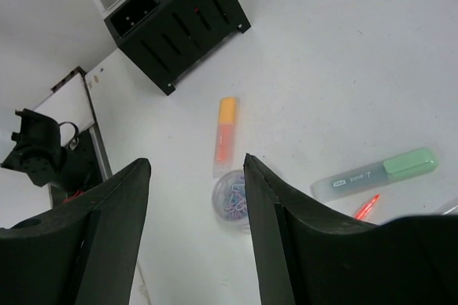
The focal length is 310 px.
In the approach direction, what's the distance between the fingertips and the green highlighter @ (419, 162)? 7.8 centimeters
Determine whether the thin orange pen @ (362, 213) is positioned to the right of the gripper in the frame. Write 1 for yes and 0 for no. 1
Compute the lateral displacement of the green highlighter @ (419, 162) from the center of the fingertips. right: 20.8 centimeters
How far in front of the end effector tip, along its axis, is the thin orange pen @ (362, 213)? 4.5 centimeters
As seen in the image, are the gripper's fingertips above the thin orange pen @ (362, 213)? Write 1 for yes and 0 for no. 1
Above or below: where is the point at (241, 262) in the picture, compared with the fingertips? below
